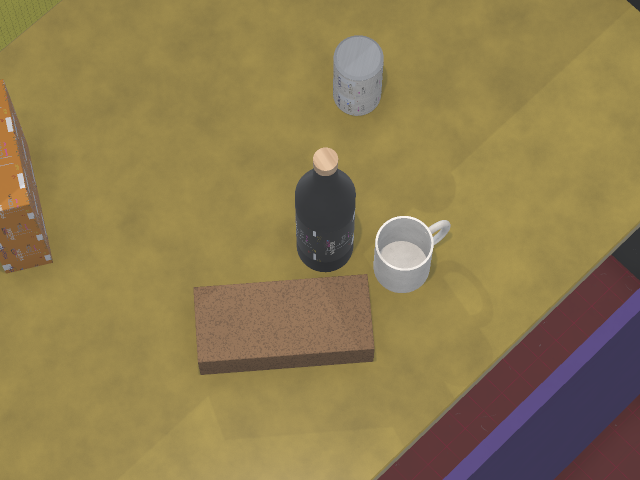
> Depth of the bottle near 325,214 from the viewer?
2.33 m
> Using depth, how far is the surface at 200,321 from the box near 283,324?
0.11 m
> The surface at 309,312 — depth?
2.44 m
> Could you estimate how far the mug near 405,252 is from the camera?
2.53 m
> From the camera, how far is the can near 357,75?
2.49 m
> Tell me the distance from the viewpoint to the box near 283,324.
2.43 m
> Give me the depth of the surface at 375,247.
2.44 m
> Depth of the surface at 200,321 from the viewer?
2.44 m
